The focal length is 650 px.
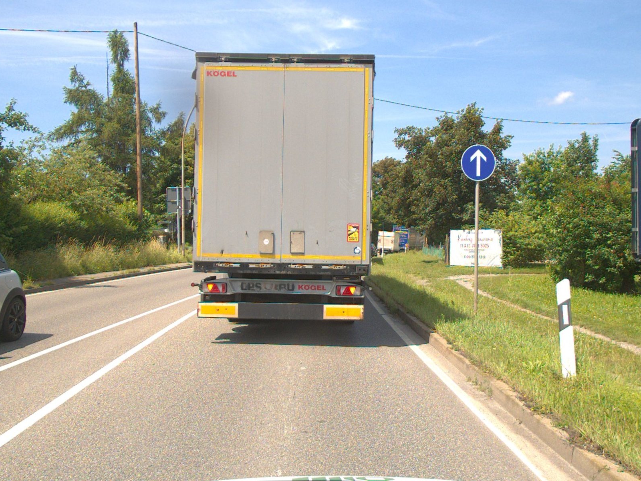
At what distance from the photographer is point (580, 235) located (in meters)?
20.2

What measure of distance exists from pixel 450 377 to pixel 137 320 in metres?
6.41

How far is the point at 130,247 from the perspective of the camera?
1200 inches

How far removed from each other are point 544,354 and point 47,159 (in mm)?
25418

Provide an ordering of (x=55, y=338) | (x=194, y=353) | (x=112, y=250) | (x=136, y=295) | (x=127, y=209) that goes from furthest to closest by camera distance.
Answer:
(x=127, y=209) > (x=112, y=250) > (x=136, y=295) > (x=55, y=338) > (x=194, y=353)

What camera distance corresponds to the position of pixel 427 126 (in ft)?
146

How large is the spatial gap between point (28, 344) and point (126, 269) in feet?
59.1

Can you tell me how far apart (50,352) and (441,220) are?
29.8 meters

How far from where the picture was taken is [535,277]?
2448cm

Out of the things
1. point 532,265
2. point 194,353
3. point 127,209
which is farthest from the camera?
point 127,209

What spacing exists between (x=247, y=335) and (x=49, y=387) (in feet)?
12.2

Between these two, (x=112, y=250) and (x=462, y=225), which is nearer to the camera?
(x=112, y=250)

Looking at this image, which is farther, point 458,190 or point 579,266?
point 458,190

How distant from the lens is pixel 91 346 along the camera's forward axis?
29.2 ft

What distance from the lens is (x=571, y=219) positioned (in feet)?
65.2

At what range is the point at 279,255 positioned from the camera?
29.9 ft

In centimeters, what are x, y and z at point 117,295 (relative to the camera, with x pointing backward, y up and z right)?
(-1647, -135, -519)

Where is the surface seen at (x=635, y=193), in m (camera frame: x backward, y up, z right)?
(-13.81, 0.95, 6.67)

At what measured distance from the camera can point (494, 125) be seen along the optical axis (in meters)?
35.5

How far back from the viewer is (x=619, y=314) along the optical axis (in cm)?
1437

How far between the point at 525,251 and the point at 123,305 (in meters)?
21.7

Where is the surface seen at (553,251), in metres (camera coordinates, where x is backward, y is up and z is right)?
(-22.19, -0.37, 7.95)

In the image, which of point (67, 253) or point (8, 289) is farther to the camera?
point (67, 253)
